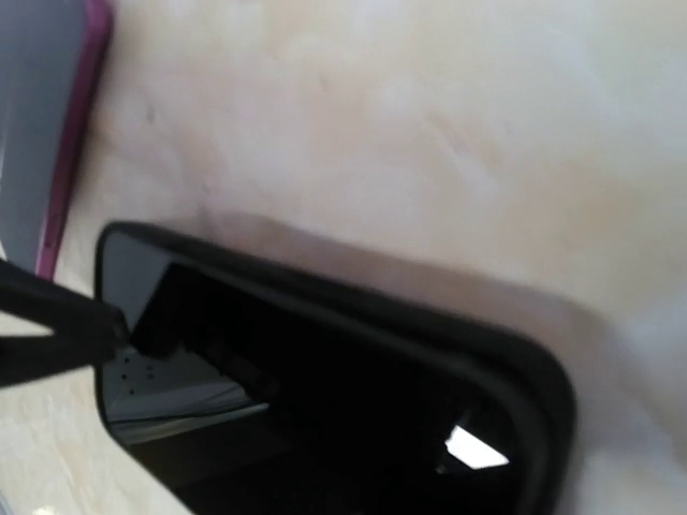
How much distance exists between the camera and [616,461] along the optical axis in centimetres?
8.3

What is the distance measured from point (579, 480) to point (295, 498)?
62 millimetres

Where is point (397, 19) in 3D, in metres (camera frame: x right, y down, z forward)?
(0.012, -0.048, 0.104)

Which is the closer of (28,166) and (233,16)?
(233,16)

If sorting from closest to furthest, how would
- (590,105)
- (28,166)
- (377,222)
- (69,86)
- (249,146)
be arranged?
(590,105) < (377,222) < (249,146) < (69,86) < (28,166)

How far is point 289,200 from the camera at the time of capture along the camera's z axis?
12.7 cm

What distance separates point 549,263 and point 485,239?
0.041 feet

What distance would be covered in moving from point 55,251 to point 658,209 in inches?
8.85

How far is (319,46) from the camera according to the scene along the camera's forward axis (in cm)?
11.8

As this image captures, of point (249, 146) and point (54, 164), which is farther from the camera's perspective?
point (54, 164)

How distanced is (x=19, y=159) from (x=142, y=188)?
0.10 metres

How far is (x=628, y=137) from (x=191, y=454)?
13.2cm

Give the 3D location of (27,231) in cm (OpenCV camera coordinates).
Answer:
(-13.9, -1.2, 22.6)

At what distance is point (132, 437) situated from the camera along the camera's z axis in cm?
16.9

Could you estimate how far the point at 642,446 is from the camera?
0.262ft

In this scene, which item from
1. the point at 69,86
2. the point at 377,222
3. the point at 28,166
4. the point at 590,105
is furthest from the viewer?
the point at 28,166

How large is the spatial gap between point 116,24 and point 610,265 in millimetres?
176

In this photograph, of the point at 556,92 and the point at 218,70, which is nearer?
the point at 556,92

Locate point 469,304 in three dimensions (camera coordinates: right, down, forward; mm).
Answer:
(24, 8, 99)

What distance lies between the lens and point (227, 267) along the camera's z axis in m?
0.13

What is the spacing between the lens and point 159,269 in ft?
0.47

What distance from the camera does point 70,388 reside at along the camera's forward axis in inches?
9.06

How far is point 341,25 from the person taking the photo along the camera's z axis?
0.371ft
